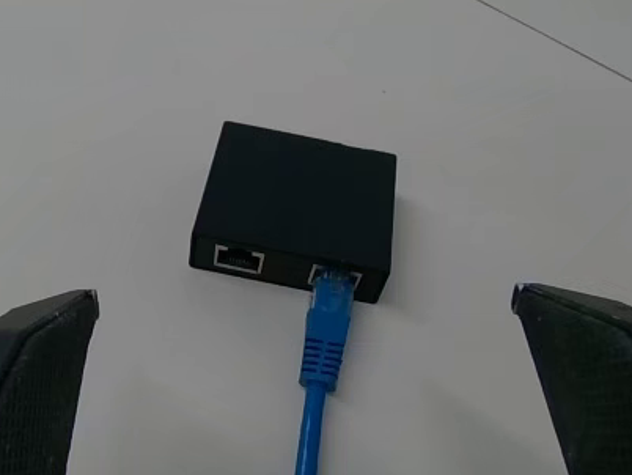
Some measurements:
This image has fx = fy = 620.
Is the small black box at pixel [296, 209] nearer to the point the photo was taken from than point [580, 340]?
No.
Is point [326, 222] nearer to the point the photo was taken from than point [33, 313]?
No.
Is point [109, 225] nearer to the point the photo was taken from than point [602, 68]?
Yes.
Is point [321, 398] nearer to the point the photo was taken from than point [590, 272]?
Yes.
